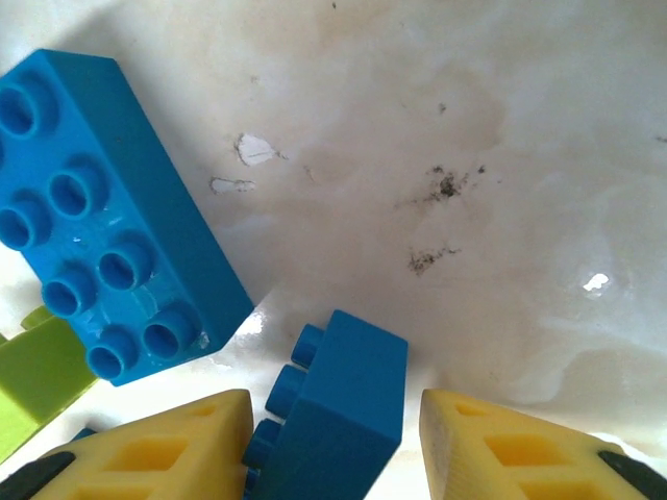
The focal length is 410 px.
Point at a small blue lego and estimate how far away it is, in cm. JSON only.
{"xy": [350, 376], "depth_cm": 8.0}
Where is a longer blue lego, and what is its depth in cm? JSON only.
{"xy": [109, 219], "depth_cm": 8.0}
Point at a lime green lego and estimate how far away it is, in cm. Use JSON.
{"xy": [38, 380], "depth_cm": 9.0}
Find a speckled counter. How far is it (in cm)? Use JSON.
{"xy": [499, 155], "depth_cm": 7.8}
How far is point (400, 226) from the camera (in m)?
0.087
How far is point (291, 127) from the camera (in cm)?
8.4
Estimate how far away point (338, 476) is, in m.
0.076
